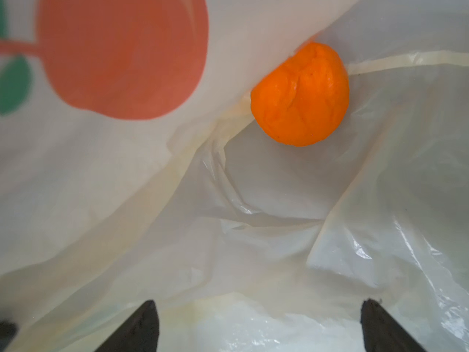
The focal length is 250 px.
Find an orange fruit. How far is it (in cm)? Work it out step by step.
Pixel: (300, 97)
Opposite edges: (264, 131), (344, 68)
Size in pixels = √((344 - 264)² + (131 - 68)²) = 102 px
Actual size ≈ 7.1 cm
Distance = focal length × actual size / size in pixels = 250 × 7.1 / 102 = 17.4 cm
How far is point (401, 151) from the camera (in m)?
0.187
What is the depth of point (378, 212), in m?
0.192
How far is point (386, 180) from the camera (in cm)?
19.0
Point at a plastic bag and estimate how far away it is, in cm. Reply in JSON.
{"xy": [448, 211], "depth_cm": 17.4}
